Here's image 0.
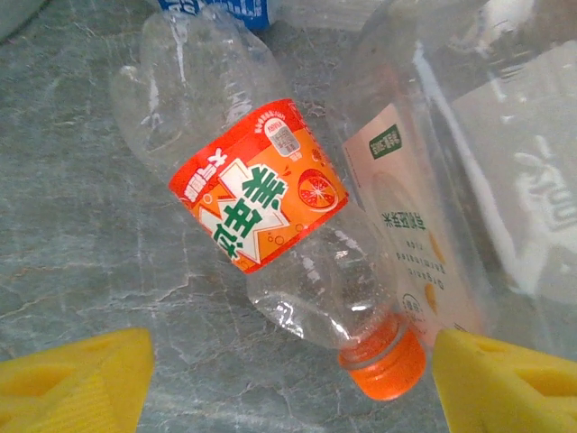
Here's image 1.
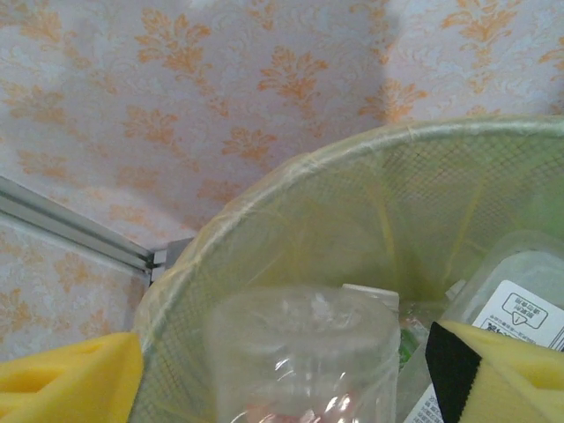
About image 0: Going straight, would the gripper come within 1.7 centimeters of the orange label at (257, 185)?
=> no
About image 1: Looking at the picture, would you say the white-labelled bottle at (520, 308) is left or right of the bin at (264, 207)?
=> right
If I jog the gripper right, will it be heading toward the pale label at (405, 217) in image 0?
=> yes
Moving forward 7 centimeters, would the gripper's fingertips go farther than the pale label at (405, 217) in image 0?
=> yes
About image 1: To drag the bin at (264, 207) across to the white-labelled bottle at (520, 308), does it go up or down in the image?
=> down
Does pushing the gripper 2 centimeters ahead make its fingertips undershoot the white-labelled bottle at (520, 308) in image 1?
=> yes
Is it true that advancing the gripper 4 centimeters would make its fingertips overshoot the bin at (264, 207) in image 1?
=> no
